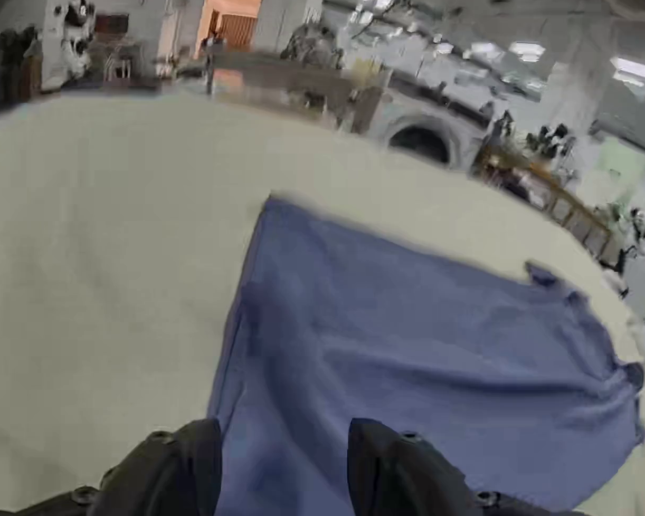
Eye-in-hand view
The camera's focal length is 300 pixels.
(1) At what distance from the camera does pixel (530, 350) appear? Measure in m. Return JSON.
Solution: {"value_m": 0.29}
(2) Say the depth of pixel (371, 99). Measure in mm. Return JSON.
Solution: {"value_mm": 1378}
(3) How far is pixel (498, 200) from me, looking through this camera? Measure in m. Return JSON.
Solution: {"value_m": 0.91}
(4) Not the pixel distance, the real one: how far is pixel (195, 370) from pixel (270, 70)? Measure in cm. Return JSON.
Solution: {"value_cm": 152}
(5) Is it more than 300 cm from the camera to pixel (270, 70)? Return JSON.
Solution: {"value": false}
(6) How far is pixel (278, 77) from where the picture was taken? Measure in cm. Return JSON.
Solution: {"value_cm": 135}
